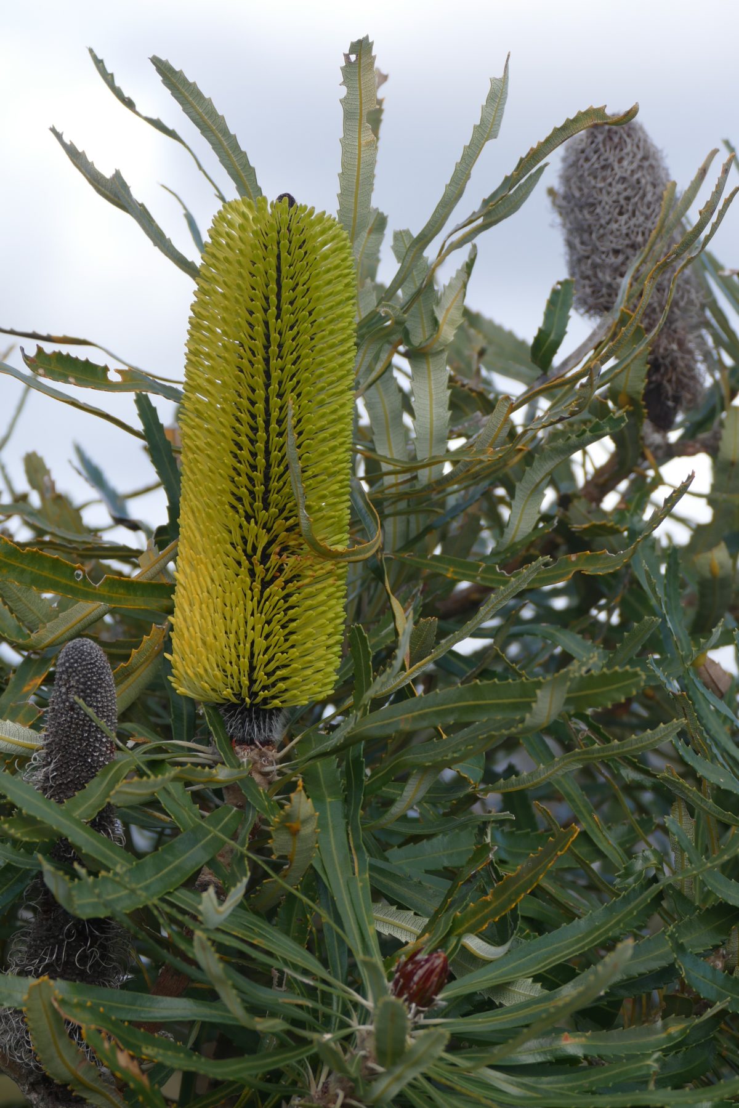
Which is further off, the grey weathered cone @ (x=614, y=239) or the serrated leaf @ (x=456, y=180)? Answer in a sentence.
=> The grey weathered cone is the farther one.
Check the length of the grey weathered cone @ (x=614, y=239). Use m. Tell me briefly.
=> 0.187 m, roughly.
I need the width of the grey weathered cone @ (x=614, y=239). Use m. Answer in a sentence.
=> I'd put it at 0.069 m.
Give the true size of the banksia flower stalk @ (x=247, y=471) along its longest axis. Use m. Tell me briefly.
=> 0.206 m end to end.
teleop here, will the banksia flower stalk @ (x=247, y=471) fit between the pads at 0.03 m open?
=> no
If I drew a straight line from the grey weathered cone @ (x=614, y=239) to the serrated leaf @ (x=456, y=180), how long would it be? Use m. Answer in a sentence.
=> My estimate is 0.302 m.
